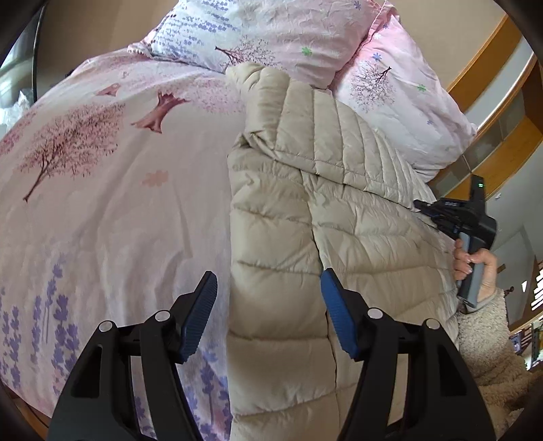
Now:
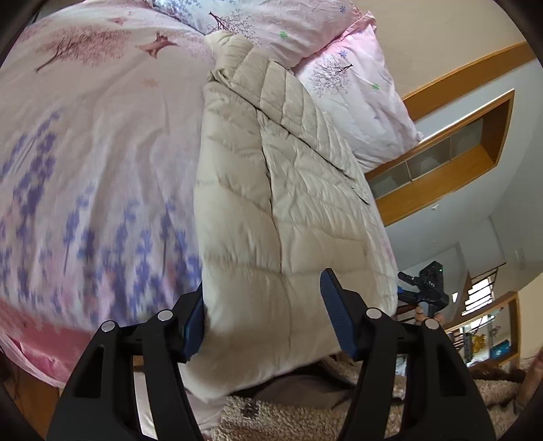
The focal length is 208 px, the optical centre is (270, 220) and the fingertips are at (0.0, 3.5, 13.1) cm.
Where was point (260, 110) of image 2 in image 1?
[314, 174]
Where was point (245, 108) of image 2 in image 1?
[289, 181]
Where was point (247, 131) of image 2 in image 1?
[293, 220]
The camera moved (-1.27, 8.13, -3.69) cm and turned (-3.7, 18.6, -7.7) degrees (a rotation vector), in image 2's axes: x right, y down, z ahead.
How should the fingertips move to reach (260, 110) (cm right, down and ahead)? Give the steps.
Match in image 1: (314, 174)
Lens distortion: too large to triangulate
Depth by eye ≈ 24.9 cm
Right of the camera ≈ -1.3 cm
Down from the camera ≈ -14.7 cm
From the fingertips = (right, down, depth) − fingertips = (-1.3, -14.7, 24.9) − (0.0, 3.5, 13.1) = (-1.3, -18.2, 11.8) cm
Between the fingers? no
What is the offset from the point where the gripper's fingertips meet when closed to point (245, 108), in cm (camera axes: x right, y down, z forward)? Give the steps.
Match in image 1: (289, 181)
Lens distortion: too large to triangulate
Depth by eye ≈ 22.1 cm
Right of the camera ≈ -2.9 cm
Down from the camera ≈ -13.3 cm
From the fingertips = (right, down, depth) − fingertips = (-2.9, -13.3, 22.1) − (0.0, 3.5, 13.1) = (-2.9, -16.8, 9.0) cm
Between the fingers? no
